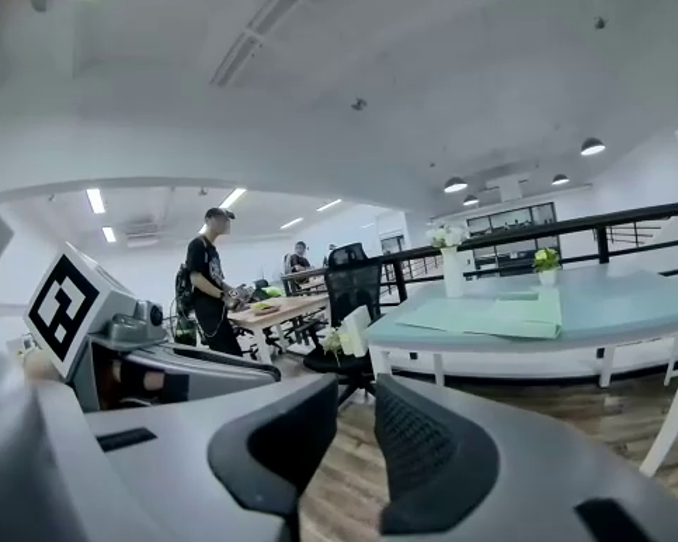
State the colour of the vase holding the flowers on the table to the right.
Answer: The vase is white.
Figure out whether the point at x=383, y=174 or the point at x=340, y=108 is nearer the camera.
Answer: point at x=340, y=108
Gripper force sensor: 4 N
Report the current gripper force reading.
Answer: 4 N
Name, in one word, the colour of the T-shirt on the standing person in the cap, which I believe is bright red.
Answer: Black
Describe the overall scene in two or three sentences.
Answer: This is a bright indoor space with white walls, a wood-look floor and several tables, seen past a pair of gripper jaws in the foreground. A person in a cap stands by a wooden table on the left, with others further back. On the right, a table holds flowers and a small plant in front of a dark railing.
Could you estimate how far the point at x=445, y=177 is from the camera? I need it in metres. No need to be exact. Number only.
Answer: 5.3
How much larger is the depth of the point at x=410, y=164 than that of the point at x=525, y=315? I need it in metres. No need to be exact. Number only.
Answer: 4.0
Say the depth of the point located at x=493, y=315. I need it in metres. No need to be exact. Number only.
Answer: 0.6
